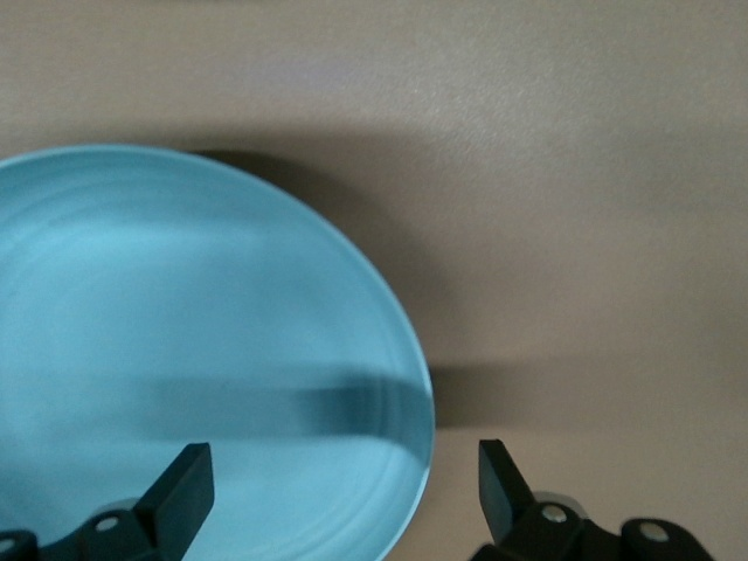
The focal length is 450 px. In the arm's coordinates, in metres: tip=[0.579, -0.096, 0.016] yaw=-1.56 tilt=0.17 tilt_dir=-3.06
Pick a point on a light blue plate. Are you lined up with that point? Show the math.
Light blue plate: pixel (182, 306)
Spot straight below the gripper: (348, 424)
Offset right in the image ≈ -0.058 m
Offset up in the image ≈ 0.050 m
Image right, in the arm's axes = (cos(yaw), sin(yaw)) = (cos(-1.56), sin(-1.56)) = (0.011, -1.000)
Image up, in the arm's axes = (-sin(yaw), cos(yaw)) = (1.000, 0.011)
Move = offset right × image right + offset up × image up = -0.058 × (0.011, -1.000) + 0.050 × (1.000, 0.011) = (0.049, 0.059) m
Target = tip + move = (0.579, -0.096) + (0.049, 0.059) = (0.628, -0.037) m
Distance to move = √(0.049² + 0.059²) = 0.077 m
Lined up (within 0.02 m)? 0.077 ≥ 0.02, so no
